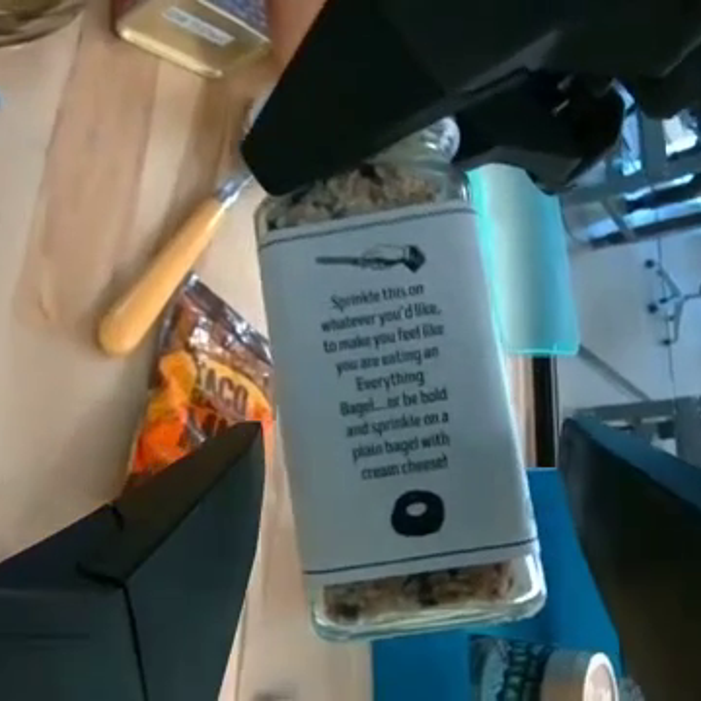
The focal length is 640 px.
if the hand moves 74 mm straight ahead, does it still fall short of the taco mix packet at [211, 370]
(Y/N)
Y
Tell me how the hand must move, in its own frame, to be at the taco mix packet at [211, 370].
85 mm to the left, 61 mm down and 182 mm forward
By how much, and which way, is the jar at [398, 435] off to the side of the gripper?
5 mm to the left
